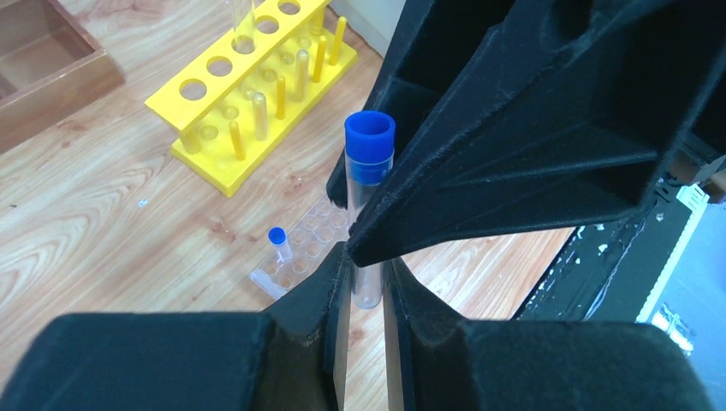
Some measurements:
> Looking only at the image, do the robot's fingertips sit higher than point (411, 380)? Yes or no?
Yes.
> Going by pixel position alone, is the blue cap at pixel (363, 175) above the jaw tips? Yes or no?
Yes.
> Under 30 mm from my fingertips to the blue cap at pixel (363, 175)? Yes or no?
No.
